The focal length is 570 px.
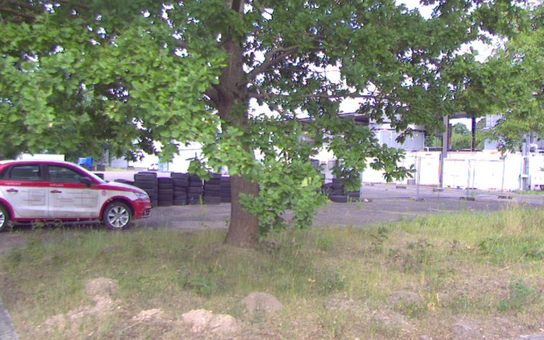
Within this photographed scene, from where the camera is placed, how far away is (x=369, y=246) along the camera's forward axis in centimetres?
884

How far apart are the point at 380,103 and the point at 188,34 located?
508 cm

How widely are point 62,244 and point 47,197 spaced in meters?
3.55

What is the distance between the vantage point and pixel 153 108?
367 centimetres

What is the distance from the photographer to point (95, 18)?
4.66 m

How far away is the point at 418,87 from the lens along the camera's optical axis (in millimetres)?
8500

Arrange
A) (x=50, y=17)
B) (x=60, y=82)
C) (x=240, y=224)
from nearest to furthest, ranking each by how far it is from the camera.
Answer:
(x=60, y=82), (x=50, y=17), (x=240, y=224)

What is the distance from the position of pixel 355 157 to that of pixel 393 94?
195 centimetres

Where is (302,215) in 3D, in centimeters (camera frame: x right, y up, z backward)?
(25, -35, -456)

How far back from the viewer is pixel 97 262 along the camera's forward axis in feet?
22.9

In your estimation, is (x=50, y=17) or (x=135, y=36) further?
(x=50, y=17)

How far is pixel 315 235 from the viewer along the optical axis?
989 cm

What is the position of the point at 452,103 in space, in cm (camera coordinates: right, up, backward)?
(265, 93, -824)

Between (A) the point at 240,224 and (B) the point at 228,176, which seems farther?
(A) the point at 240,224

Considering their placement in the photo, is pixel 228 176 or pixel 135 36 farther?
pixel 135 36

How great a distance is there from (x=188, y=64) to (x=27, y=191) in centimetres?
841

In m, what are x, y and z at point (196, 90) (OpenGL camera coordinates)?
(-0.47, 0.48, -3.58)

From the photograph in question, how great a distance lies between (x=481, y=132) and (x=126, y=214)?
1005 cm

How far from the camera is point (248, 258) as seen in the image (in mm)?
7034

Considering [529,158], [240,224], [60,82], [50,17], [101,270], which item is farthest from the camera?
[529,158]

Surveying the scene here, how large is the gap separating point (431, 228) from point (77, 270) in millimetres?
7579

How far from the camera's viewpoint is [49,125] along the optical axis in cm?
345

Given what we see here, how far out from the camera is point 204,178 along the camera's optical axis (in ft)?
12.1
